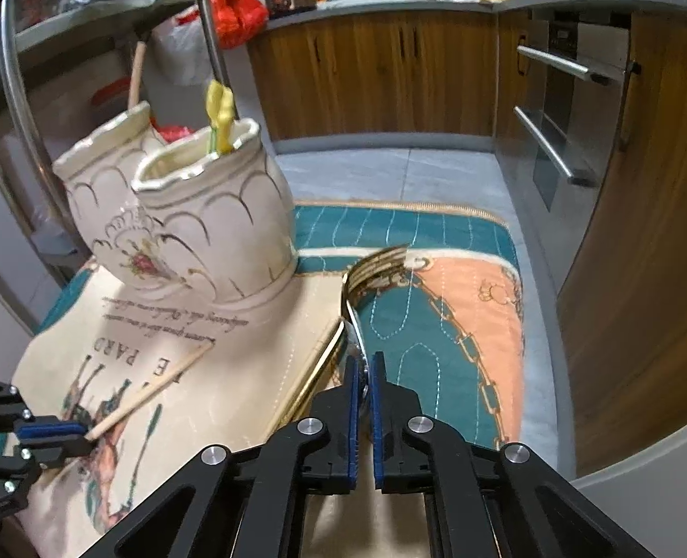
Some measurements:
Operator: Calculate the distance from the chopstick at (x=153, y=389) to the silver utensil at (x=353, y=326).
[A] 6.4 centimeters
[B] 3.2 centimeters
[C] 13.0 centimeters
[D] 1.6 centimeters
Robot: C
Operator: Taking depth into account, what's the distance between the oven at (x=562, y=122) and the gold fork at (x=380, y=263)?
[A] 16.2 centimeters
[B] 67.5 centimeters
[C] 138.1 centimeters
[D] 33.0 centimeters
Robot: B
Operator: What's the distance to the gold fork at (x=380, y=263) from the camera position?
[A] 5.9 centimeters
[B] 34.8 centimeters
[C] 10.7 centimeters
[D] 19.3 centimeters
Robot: D
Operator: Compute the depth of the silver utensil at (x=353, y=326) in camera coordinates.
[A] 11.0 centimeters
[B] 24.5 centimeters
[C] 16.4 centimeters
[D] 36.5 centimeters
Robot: C
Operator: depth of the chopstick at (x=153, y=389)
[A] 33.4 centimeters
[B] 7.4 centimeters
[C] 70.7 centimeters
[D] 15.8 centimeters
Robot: D
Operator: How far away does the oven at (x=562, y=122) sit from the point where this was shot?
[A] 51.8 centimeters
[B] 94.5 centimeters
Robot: A
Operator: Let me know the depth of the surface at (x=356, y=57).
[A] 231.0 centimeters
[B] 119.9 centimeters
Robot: B
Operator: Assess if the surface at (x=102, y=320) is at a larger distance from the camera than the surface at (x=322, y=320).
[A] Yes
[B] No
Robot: A
